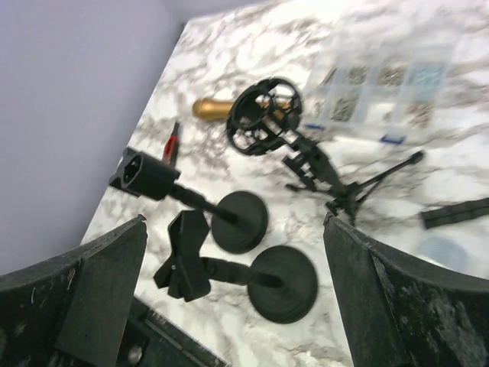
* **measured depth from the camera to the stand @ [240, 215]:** 502 millimetres
